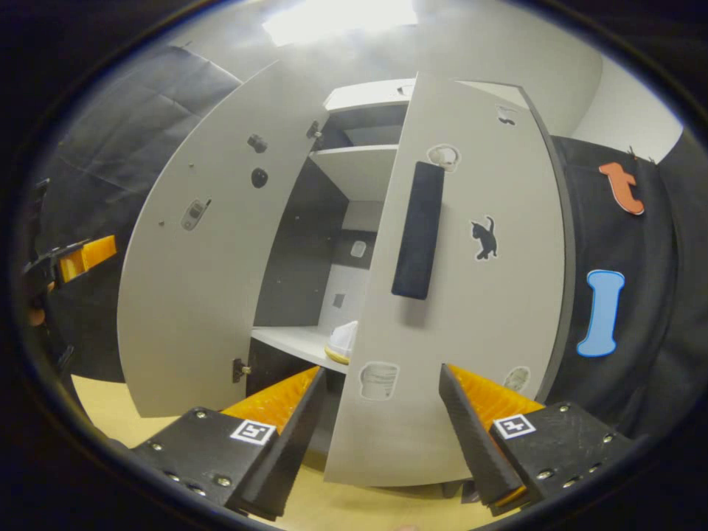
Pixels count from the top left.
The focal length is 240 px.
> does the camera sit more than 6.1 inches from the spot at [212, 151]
yes
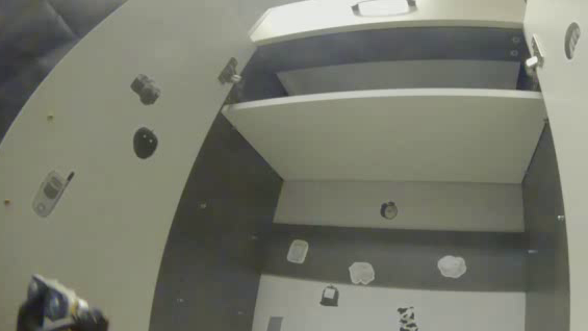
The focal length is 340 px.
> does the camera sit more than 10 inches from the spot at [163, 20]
yes
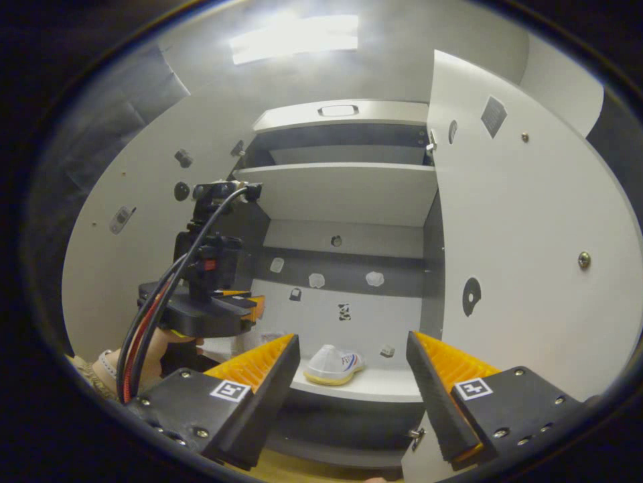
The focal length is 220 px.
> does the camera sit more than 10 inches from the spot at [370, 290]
yes
